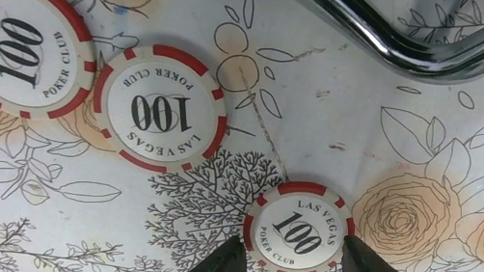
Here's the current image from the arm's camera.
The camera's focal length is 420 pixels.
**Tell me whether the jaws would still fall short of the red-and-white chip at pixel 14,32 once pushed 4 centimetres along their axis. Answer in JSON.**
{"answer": false}

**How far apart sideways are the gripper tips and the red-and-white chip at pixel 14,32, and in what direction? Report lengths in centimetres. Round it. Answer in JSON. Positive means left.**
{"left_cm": 8}

